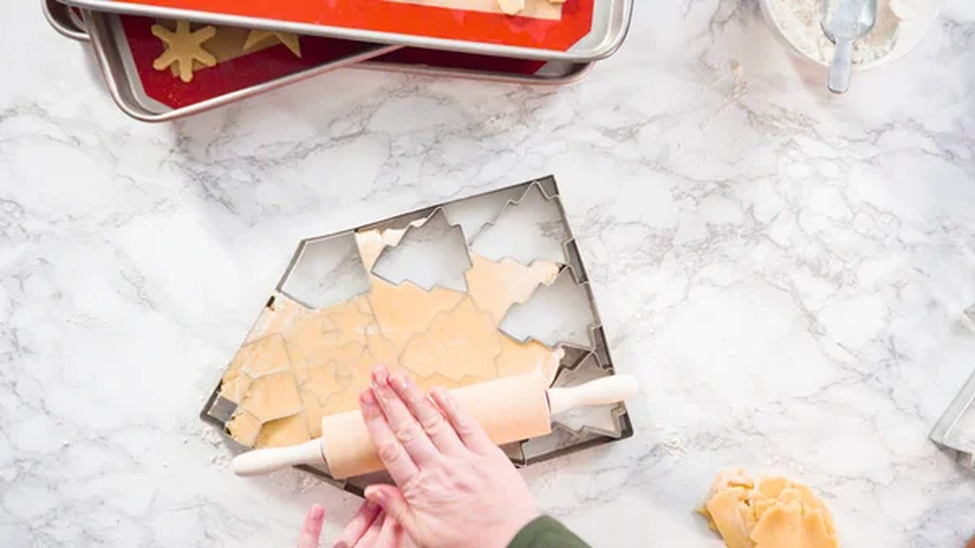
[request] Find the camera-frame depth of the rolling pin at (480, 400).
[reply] 110 cm
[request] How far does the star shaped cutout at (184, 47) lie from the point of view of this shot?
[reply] 111 cm
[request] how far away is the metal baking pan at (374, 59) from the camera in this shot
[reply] 116 cm
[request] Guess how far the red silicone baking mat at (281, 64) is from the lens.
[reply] 113 cm
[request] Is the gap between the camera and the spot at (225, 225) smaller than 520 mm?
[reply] No
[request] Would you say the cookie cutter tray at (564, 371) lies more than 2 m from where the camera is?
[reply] No
